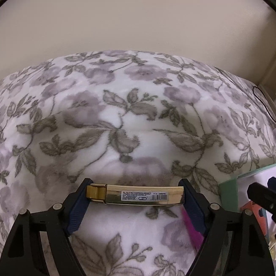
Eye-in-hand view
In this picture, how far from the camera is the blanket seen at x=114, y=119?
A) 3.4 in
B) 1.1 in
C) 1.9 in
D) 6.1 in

D

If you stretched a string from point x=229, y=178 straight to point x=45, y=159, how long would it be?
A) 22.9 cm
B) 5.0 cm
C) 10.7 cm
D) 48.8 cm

A

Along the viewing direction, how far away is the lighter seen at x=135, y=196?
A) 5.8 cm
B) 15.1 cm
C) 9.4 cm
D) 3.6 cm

C

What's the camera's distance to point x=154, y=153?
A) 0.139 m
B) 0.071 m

A

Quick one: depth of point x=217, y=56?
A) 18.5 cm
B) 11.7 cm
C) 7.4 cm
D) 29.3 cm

D

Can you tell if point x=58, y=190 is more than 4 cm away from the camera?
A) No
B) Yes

B

